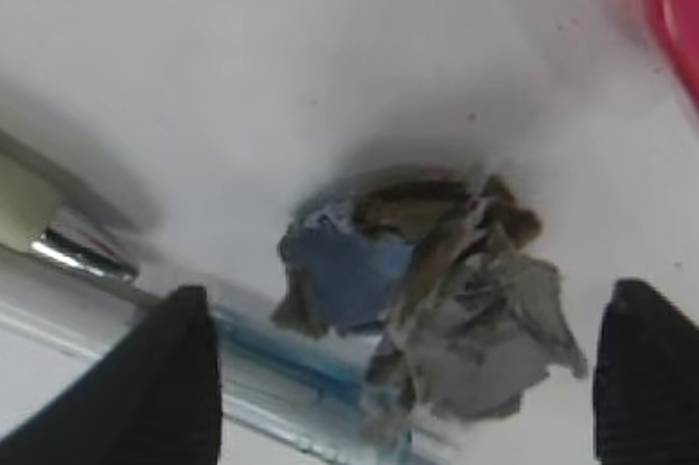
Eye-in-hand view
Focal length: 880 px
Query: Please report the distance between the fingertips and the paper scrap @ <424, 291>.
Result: 0.004 m
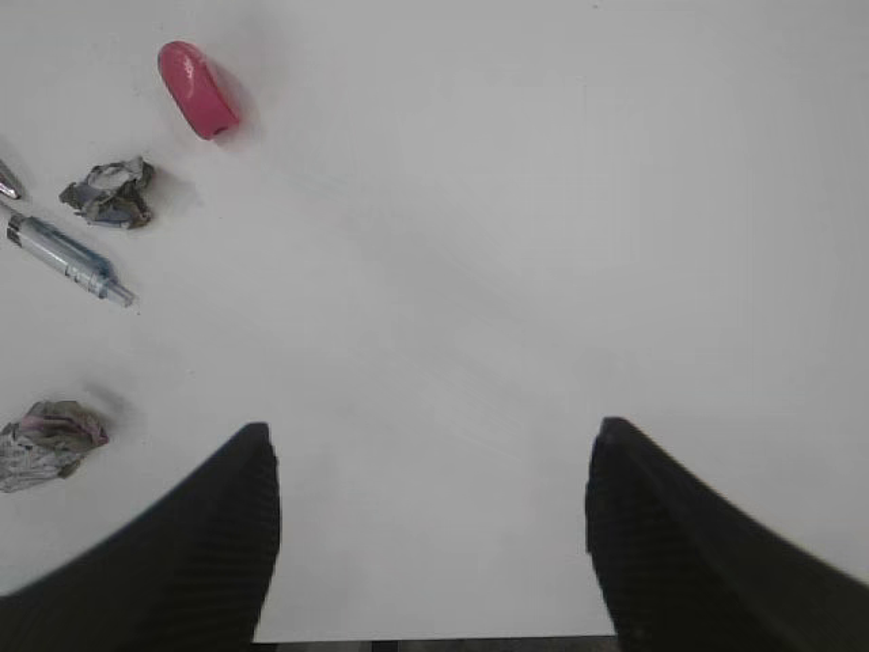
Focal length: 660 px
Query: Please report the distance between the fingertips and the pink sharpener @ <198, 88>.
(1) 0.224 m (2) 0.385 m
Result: 1
